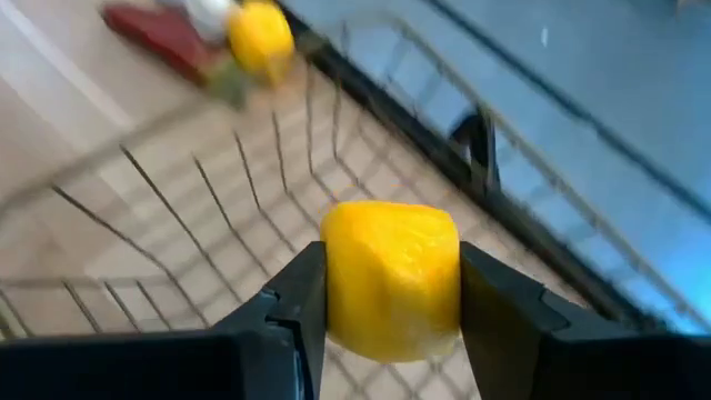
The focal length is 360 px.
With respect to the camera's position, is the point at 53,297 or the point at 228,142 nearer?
the point at 53,297

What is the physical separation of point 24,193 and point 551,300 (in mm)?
330

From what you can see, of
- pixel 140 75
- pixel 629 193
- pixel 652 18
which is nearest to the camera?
pixel 140 75

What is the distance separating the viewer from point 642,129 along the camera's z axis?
1636 mm

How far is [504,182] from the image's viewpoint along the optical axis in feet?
1.028

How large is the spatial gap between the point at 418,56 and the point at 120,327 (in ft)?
4.405

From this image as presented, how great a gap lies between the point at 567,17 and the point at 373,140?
2051 mm

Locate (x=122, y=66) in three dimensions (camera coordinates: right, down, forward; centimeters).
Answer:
(-19.6, -11.2, 30.3)

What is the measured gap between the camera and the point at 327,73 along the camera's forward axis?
13.24 inches

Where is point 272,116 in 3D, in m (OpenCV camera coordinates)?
(-0.071, -0.071, 0.314)

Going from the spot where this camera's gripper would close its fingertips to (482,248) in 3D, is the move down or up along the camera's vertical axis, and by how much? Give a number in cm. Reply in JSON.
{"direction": "down", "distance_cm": 2.4}

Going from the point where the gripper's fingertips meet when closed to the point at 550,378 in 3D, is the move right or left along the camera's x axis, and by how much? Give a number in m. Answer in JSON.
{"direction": "right", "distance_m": 0.021}

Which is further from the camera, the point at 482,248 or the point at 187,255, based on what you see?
the point at 482,248

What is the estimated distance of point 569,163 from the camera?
58.25 inches

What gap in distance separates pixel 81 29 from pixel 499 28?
1.804 metres

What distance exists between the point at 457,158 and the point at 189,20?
259 mm

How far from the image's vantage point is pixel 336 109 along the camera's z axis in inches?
12.92

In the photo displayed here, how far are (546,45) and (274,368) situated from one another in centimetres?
206.5

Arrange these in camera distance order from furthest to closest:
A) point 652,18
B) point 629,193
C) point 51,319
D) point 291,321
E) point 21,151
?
point 652,18 → point 629,193 → point 21,151 → point 51,319 → point 291,321

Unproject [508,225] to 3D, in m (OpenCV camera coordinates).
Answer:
(0.134, 0.023, 0.314)

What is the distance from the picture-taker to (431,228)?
9.7 cm

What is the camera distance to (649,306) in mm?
300

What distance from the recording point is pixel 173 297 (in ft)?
0.820

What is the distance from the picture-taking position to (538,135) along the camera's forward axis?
1.508m

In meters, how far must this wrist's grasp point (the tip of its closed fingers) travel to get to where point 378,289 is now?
0.022

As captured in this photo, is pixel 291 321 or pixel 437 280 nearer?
pixel 291 321

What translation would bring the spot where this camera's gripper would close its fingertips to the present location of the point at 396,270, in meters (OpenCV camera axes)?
(0.000, -0.001, -0.022)
